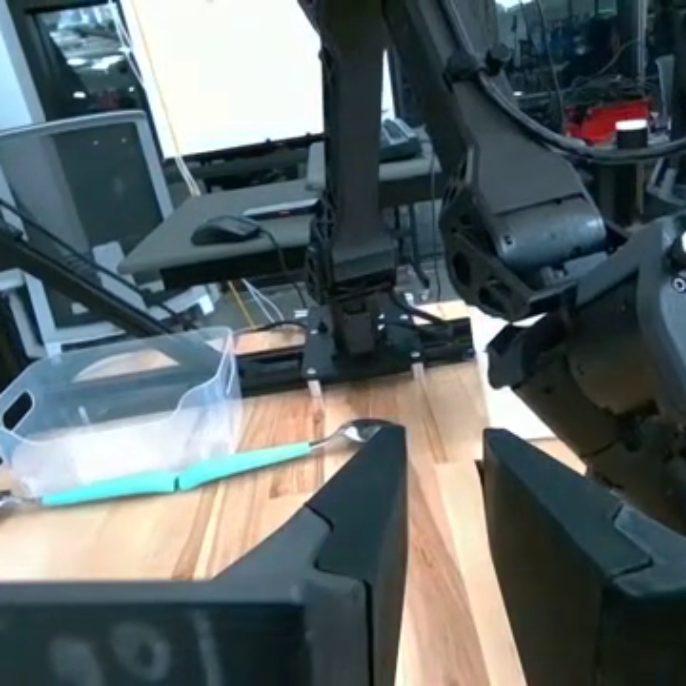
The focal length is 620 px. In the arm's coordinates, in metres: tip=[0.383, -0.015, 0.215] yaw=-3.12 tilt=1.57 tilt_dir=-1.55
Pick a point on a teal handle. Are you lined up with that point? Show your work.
Teal handle: at (239, 464)
Going straight down, the gripper lands: below the picture
Offset right in the picture: about -0.168 m
Offset up in the picture: about 0.350 m
Picture right, in the arm's axes = (cos(yaw), sin(yaw)) = (cos(-3.12), sin(-3.12)) = (-1.000, -0.022)
Picture up, in the arm's axes = (-sin(yaw), cos(yaw)) = (0.022, -1.000)
Move = offset right * picture right + offset up * picture up = -0.168 * (-1.000, -0.022) + 0.350 * (0.022, -1.000) = (0.176, -0.346) m
Target = tip + move = (0.383, -0.015) + (0.176, -0.346) = (0.559, -0.361) m
Length of the move = sqrt(0.176^2 + (-0.346)^2) = 0.388 m
Lined up (within 0.02 m)? 0.388 >= 0.02, so no
